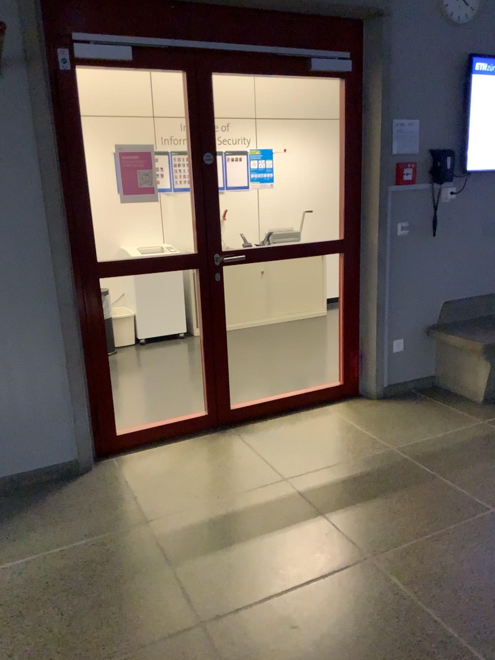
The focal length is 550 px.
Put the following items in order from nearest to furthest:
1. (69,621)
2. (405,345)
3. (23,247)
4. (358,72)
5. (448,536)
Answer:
1. (69,621)
2. (448,536)
3. (23,247)
4. (358,72)
5. (405,345)

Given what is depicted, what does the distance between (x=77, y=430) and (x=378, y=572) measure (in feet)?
5.55

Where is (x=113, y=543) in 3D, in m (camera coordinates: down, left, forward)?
(0.94, 0.56, 2.31)

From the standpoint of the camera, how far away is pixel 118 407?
376 cm

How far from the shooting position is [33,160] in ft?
8.45

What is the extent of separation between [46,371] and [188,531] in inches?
42.9

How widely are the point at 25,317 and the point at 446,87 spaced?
2914 mm

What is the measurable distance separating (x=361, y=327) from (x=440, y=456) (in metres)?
1.06

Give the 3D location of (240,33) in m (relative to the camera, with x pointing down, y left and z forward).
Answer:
(-1.58, 0.04, 2.98)

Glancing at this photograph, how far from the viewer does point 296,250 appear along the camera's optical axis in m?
3.53

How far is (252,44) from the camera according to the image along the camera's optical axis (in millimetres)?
2992

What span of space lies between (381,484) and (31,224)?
83.6 inches

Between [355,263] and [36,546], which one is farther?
[355,263]

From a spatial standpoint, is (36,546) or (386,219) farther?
(386,219)

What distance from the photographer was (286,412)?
142 inches

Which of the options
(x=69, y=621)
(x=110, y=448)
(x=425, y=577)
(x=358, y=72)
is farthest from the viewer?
(x=358, y=72)

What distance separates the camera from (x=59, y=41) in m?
2.56

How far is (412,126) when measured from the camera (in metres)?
3.47

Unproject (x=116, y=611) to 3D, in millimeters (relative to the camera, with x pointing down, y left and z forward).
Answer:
(1027, 464, 1946)

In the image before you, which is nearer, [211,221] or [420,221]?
[211,221]

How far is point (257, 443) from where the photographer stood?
3193mm

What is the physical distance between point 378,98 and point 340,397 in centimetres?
193

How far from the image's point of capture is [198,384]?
4215mm
